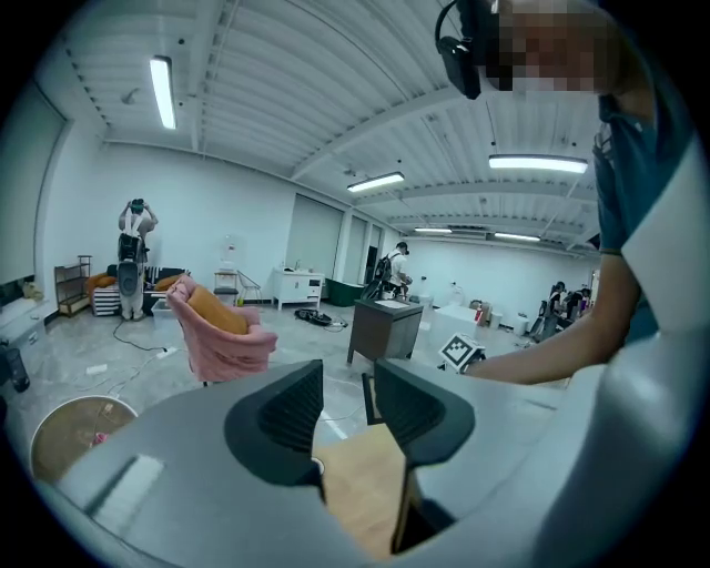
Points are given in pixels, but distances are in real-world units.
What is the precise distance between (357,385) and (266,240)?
11.611 ft

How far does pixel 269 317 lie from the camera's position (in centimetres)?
298.4

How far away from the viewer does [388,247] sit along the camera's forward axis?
19.622ft

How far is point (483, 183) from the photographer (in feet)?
8.162

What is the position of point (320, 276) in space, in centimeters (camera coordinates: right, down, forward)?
(-90.9, -17.6, 416.1)

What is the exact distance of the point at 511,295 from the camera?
450.7 cm

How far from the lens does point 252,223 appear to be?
127.37 inches

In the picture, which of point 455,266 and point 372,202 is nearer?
point 372,202

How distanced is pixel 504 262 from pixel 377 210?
467.1cm

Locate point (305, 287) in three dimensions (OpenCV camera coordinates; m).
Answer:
(-1.209, 0.099, 3.914)

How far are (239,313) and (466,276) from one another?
6.515m

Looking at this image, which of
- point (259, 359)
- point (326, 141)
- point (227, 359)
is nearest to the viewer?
point (227, 359)

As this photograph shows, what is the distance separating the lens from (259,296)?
3.651 meters

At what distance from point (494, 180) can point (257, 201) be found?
191.86 inches

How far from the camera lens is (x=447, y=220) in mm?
4695

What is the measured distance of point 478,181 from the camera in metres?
2.514

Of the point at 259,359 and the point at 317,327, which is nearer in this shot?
the point at 259,359
